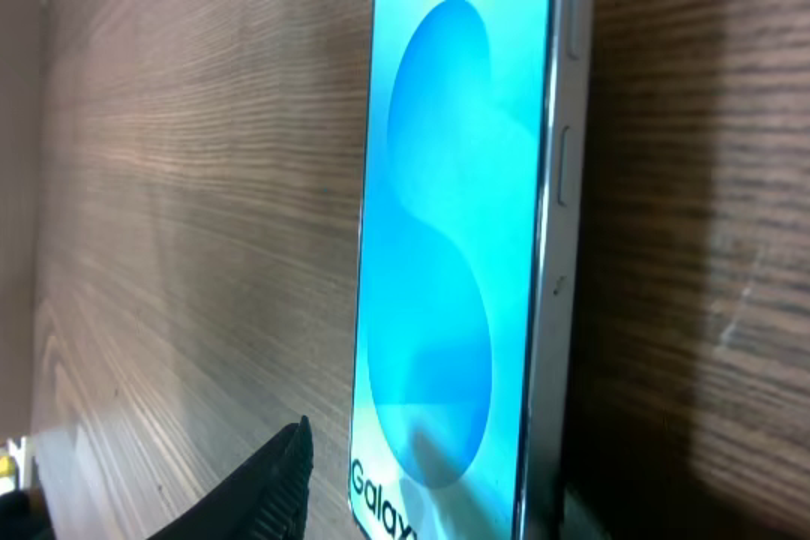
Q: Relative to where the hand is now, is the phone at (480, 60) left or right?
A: Right
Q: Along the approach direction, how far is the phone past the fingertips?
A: 19 mm
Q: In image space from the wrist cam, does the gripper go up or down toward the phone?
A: Up
